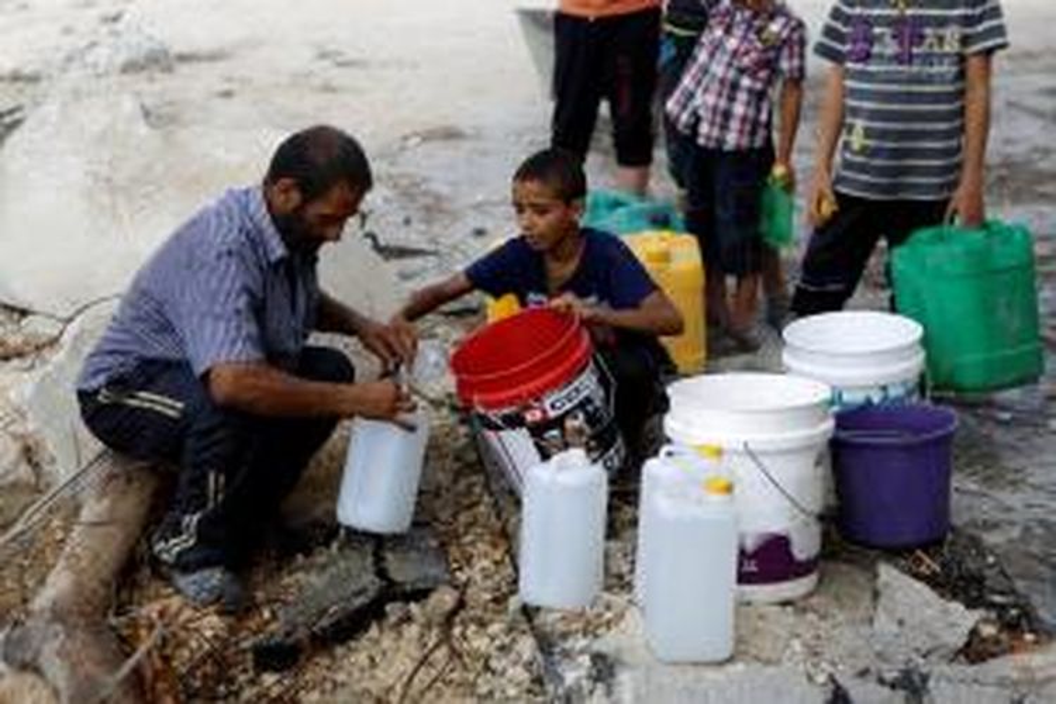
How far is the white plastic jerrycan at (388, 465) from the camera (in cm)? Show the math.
Endpoints: (407, 413), (384, 535)
Actual span ≈ 30.8 cm
Apparent span = √((407 − 384)² + (535 − 413)²) = 124 px
Focal length ≈ 1790 px
Distance = focal length × actual span / apparent span = 1790 × 30.8 / 124 = 444.6 cm
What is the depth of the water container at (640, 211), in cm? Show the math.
Endpoints: (586, 206), (684, 226)
Actual span ≈ 32.9 cm
Apparent span = √((684 − 586)² + (226 − 206)²) = 100 px
Distance = focal length × actual span / apparent span = 1790 × 32.9 / 100 = 588.9 cm
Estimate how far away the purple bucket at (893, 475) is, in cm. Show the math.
Endpoints: (893, 402), (893, 549)
Actual span ≈ 34.7 cm
Apparent span = 549 − 402 = 147 px
Distance = focal length × actual span / apparent span = 1790 × 34.7 / 147 = 422.5 cm
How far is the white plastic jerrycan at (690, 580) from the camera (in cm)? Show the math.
Endpoints: (711, 475), (706, 662)
Actual span ≈ 39.2 cm
Apparent span = √((711 − 706)² + (662 − 475)²) = 187 px
Distance = focal length × actual span / apparent span = 1790 × 39.2 / 187 = 375.2 cm
